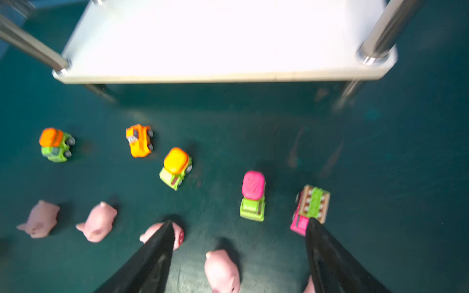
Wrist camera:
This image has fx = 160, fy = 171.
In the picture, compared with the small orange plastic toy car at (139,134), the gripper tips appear lower.
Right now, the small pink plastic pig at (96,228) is 24 centimeters from the gripper tips.
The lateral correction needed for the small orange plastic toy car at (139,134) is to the left.
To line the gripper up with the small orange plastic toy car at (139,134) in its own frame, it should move 15 centimeters left and 3 centimeters down.
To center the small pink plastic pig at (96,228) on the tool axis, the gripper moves 19 centimeters left and 12 centimeters down.
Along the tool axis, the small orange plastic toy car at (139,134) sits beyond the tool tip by 17 centimeters.
